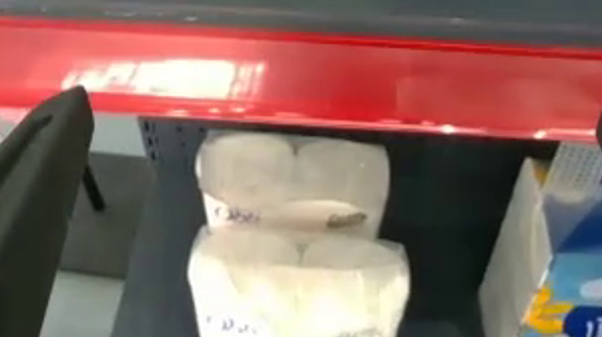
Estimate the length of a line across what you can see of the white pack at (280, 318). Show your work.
Real size ≈ 14.7 cm
Endpoints: (196, 309), (395, 331)
Size in the image = √((395 − 196)² + (331 − 309)²) = 200 px
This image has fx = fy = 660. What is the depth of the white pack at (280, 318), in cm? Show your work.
Distance = focal length × real size / size in the image = 660 × 14.7 / 200 = 48.5 cm
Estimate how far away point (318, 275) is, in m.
0.484
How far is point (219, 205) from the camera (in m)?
0.545
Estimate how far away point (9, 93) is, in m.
0.280
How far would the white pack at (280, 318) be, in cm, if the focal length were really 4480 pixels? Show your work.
Distance = focal length × real size / size in the image = 4480 × 14.7 / 200 = 329.3 cm
